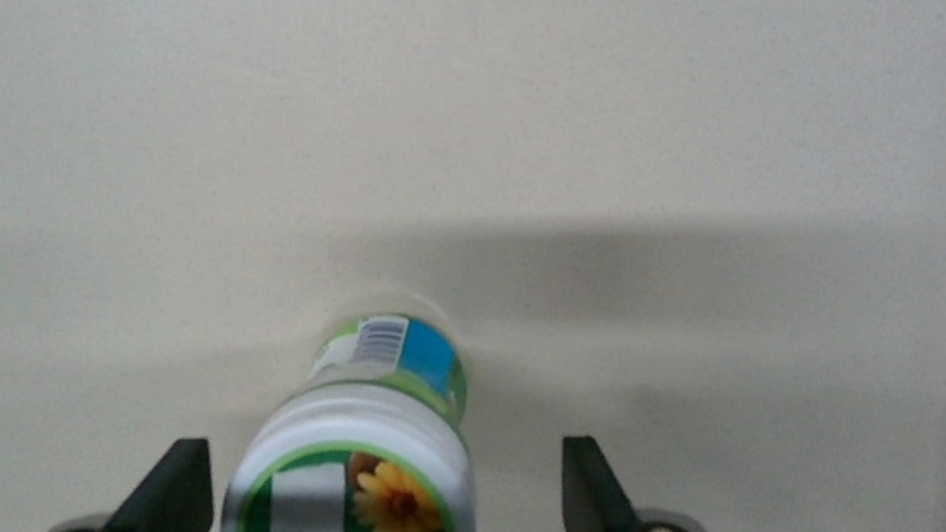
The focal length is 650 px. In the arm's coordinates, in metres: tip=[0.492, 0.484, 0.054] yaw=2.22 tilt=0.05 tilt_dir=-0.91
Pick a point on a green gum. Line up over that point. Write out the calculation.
Green gum: at (353, 507)
Where the gripper would land: (389, 447)
Error right in the image: about -0.005 m
Error up in the image: about -0.003 m
Image right, in the arm's axes = (cos(yaw), sin(yaw)) = (cos(2.22), sin(2.22)) = (-0.605, 0.797)
Image up, in the arm's axes = (-sin(yaw), cos(yaw)) = (-0.797, -0.605)
Move = error right * image right + error up * image up = -0.005 * (-0.605, 0.797) + (-0.003) * (-0.797, -0.605) = (0.005, -0.002) m
New position = tip + move = (0.492, 0.484) + (0.005, -0.002) = (0.497, 0.482) m
Length of the move = sqrt(0.005^2 + (-0.002)^2) = 0.005 m
Lined up before the move (within 0.02 m)? 0.005 < 0.02, so yes
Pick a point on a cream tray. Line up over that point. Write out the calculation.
Cream tray: at (389, 71)
Where the gripper would land: (389, 447)
Error right in the image: about -0.004 m
Error up in the image: about 0.094 m
Image right, in the arm's axes = (cos(yaw), sin(yaw)) = (cos(2.22), sin(2.22)) = (-0.605, 0.797)
Image up, in the arm's axes = (-sin(yaw), cos(yaw)) = (-0.797, -0.605)
Move = error right * image right + error up * image up = -0.004 * (-0.605, 0.797) + 0.094 * (-0.797, -0.605) = (-0.072, -0.060) m
New position = tip + move = (0.492, 0.484) + (-0.072, -0.060) = (0.420, 0.424) m
Length of the move = sqrt((-0.072)^2 + (-0.060)^2) = 0.094 m
Lined up before the move (within 0.02 m)? 0.094 >= 0.02, so no
